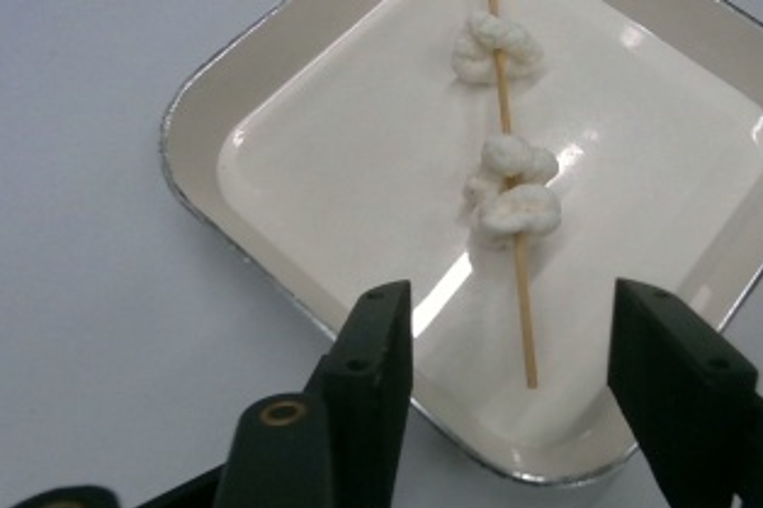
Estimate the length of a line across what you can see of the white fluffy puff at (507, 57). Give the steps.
Physical size ≈ 2.7 cm
Endpoints: (458, 41), (539, 68)
Apparent size = √((539 − 458)² + (68 − 41)²) = 85 px
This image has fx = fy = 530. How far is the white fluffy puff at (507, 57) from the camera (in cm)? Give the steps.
Distance = focal length × physical size ÷ apparent size = 530 × 2.7 ÷ 85 = 16.8 cm
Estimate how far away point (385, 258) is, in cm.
14.8
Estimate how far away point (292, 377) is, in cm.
13.8
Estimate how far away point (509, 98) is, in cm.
16.5
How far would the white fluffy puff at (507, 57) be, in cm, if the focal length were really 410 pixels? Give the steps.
Distance = focal length × physical size ÷ apparent size = 410 × 2.7 ÷ 85 = 13.0 cm
